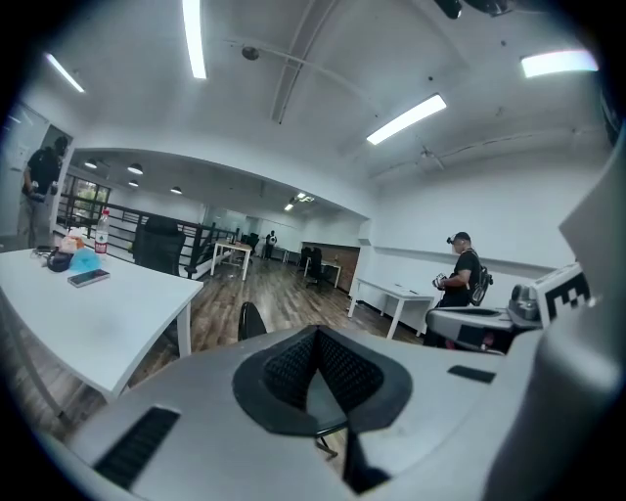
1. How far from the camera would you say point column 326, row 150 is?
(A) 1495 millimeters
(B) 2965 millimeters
(B)
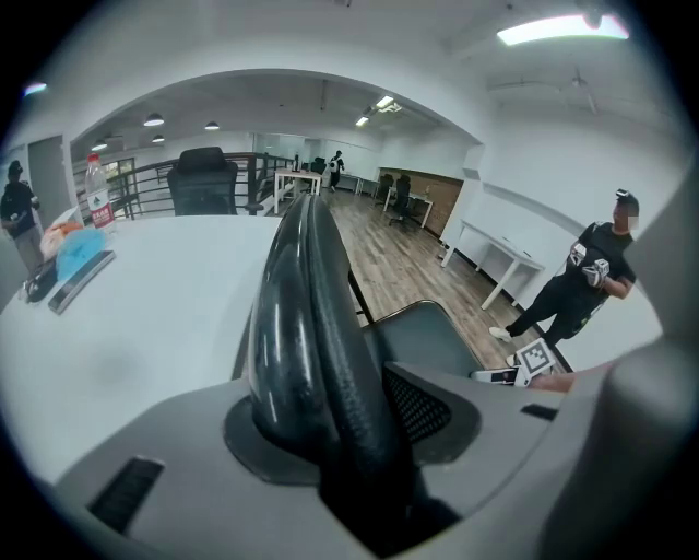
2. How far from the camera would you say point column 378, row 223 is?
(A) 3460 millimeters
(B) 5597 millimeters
(A)
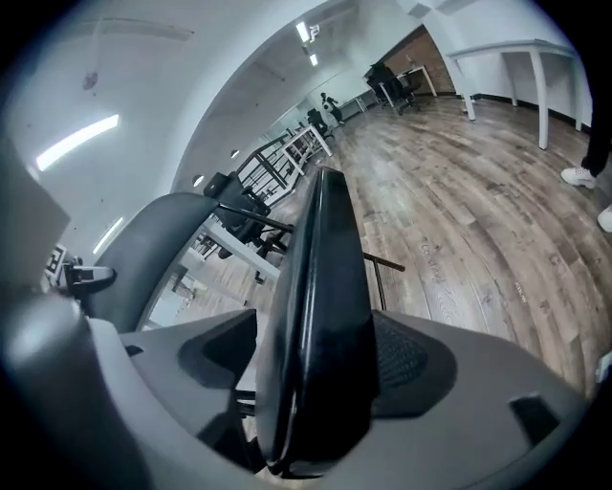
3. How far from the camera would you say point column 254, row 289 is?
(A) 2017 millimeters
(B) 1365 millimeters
(B)
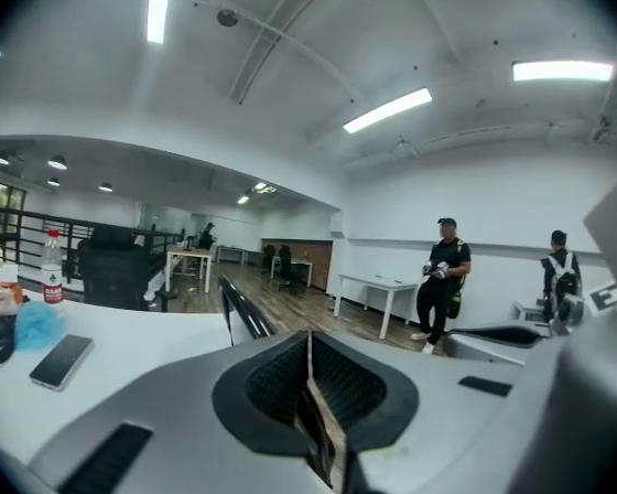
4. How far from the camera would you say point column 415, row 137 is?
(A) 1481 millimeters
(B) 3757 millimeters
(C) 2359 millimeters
(C)
